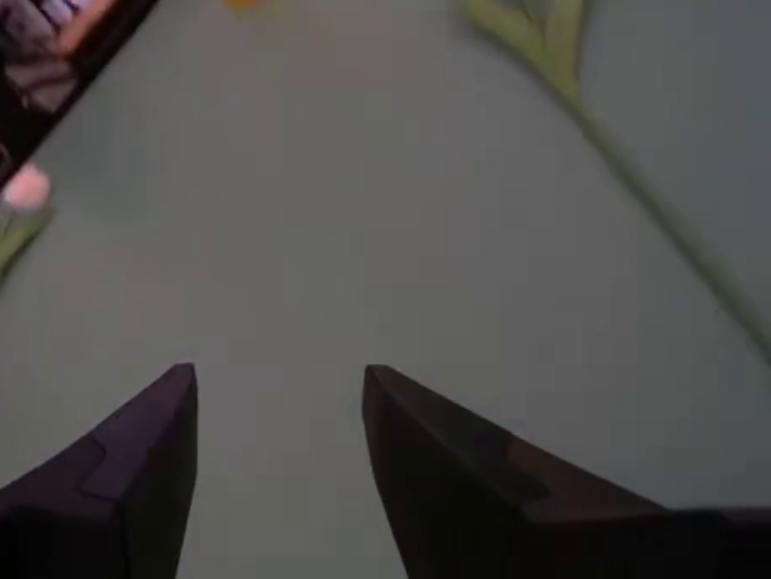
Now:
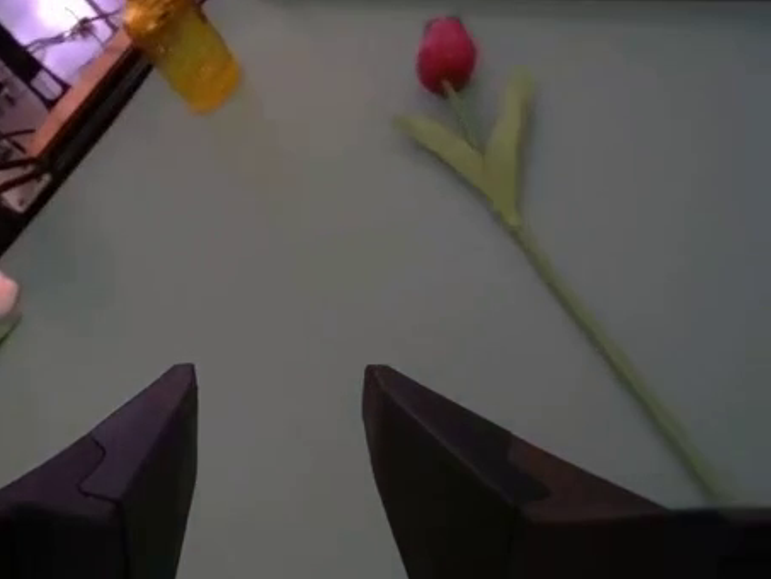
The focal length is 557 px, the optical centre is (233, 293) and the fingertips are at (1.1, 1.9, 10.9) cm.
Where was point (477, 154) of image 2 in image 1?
[536, 30]
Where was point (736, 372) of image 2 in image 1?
out of view
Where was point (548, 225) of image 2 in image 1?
[608, 95]
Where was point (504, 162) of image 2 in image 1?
[565, 33]
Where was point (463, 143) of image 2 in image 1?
[522, 18]
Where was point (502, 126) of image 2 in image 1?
out of view
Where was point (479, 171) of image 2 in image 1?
[537, 48]
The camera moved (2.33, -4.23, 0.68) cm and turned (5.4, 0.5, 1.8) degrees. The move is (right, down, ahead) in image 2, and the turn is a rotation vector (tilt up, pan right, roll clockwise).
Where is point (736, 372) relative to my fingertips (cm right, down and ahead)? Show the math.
Same point in image 1: out of view, so can't triangulate
Depth by eye ≈ 20.3 cm
Right of the camera ≈ 18.6 cm
Down from the camera ≈ 2.9 cm
Offset = (right, down, depth) - fingertips = (18.6, 2.9, 20.3) - (1.1, 1.9, 10.9) = (17.5, 1.0, 9.4) cm
If I closed now, would that point be between the fingertips? no
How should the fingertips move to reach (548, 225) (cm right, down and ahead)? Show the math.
Same point in image 1: (608, 95)
Lens distortion: small
Corrected for the turn = (608, 95) rotated by (-5.4, -0.5, -1.8) degrees = (585, 142)
Disparity in y = 142 - 225 = -83 px
Pixels from centre = 142 - 293 = -151 px
Depth = (focal length * move down - pixels from centre * move ahead) / disparity = (557 * (-4.23) - (-151) * 0.68) / (-83) = (-2356.11 - (-102.68)) / (-83) = -2253.43 / (-83) = 27.1 cm
Right of the camera ≈ 15.5 cm
Down from the camera ≈ -3.3 cm
Offset = (right, down, depth) - fingertips = (15.5, -3.3, 27.1) - (1.1, 1.9, 10.9) = (14.4, -5.2, 16.2) cm
If I closed now, would that point be between the fingertips? no
